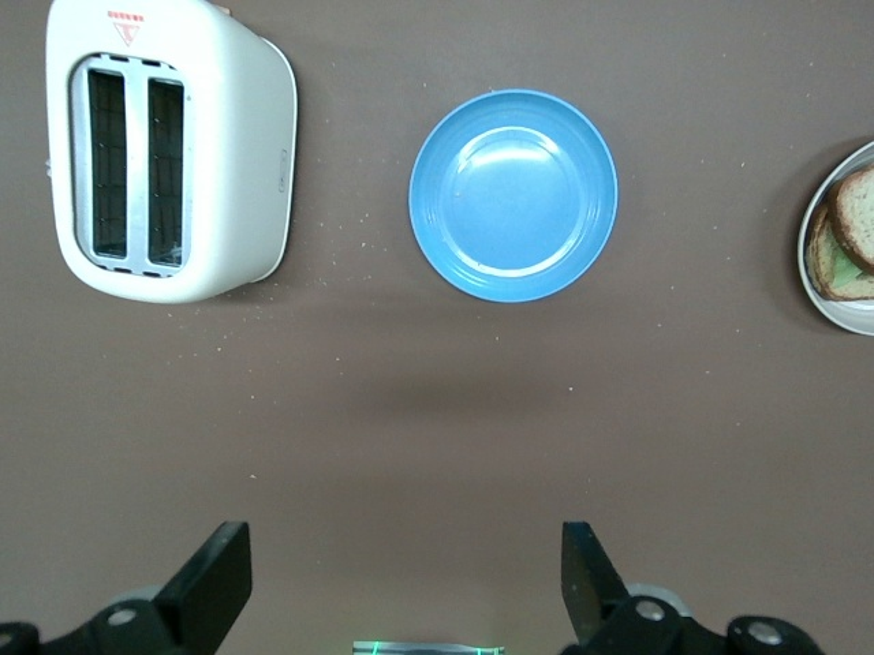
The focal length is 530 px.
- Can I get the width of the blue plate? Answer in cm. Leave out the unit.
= 19.6
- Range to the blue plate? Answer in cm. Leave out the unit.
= 51.8
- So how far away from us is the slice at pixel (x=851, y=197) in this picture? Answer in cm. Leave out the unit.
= 47.1
